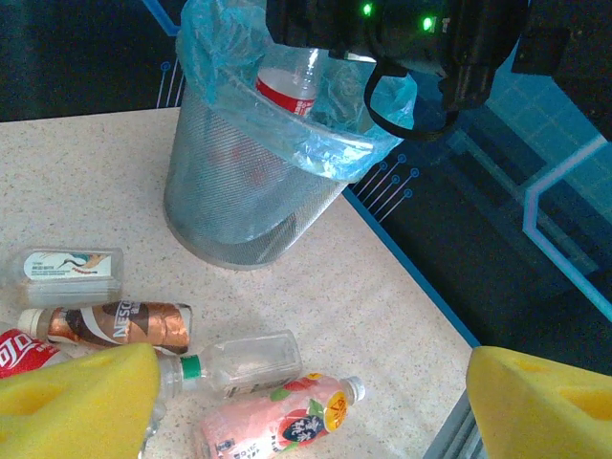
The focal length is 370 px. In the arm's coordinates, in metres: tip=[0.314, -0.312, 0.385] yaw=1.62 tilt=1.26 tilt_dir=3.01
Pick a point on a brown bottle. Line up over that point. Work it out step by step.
Brown bottle: at (120, 325)
Going straight down, the gripper lands: below the image
Gap right in the image ≈ -0.054 m
Gap up in the image ≈ 0.142 m
Image right, in the arm's axes = (cos(yaw), sin(yaw)) = (cos(1.62), sin(1.62)) = (-0.049, 0.999)
Image up, in the arm's axes = (-sin(yaw), cos(yaw)) = (-0.999, -0.049)
Move = gap right * image right + gap up * image up = -0.054 * (-0.049, 0.999) + 0.142 * (-0.999, -0.049) = (-0.139, -0.061) m
Target = tip + move = (0.314, -0.312) + (-0.139, -0.061) = (0.175, -0.373) m
Length of the move = sqrt((-0.139)^2 + (-0.061)^2) = 0.152 m
Lined up to begin with (within 0.02 m)? 0.152 >= 0.02, so no
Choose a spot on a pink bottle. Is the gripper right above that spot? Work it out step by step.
Pink bottle: at (277, 421)
Going straight down, the gripper lands: below the image
Gap right in the image ≈ 0.124 m
Gap up in the image ≈ 0.075 m
Image right, in the arm's axes = (cos(yaw), sin(yaw)) = (cos(1.62), sin(1.62)) = (-0.049, 0.999)
Image up, in the arm's axes = (-sin(yaw), cos(yaw)) = (-0.999, -0.049)
Move = gap right * image right + gap up * image up = 0.124 * (-0.049, 0.999) + 0.075 * (-0.999, -0.049) = (-0.081, 0.120) m
Target = tip + move = (0.314, -0.312) + (-0.081, 0.120) = (0.233, -0.192) m
Length of the move = sqrt((-0.081)^2 + 0.120^2) = 0.145 m
Lined up (within 0.02 m)? 0.145 >= 0.02, so no
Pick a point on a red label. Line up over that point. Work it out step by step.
Red label: at (281, 97)
Going straight down, the gripper lands: below the image
Gap right in the image ≈ 0.012 m
Gap up in the image ≈ 0.277 m
Image right, in the arm's axes = (cos(yaw), sin(yaw)) = (cos(1.62), sin(1.62)) = (-0.049, 0.999)
Image up, in the arm's axes = (-sin(yaw), cos(yaw)) = (-0.999, -0.049)
Move = gap right * image right + gap up * image up = 0.012 * (-0.049, 0.999) + 0.277 * (-0.999, -0.049) = (-0.277, -0.002) m
Target = tip + move = (0.314, -0.312) + (-0.277, -0.002) = (0.037, -0.314) m
Length of the move = sqrt((-0.277)^2 + (-0.002)^2) = 0.277 m
Lined up to begin with (within 0.02 m)? 0.277 >= 0.02, so no
